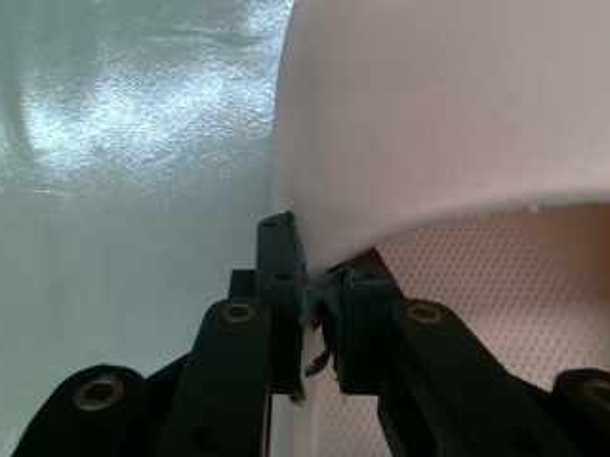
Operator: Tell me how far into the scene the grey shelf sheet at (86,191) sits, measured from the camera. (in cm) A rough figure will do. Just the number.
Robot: 32
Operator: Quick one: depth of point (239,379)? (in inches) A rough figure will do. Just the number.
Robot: 2
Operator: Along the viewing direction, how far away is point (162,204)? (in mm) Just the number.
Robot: 319
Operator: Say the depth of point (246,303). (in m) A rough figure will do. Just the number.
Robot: 0.07
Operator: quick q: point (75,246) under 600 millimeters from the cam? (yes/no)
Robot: yes
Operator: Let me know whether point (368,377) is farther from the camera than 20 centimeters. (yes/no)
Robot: no
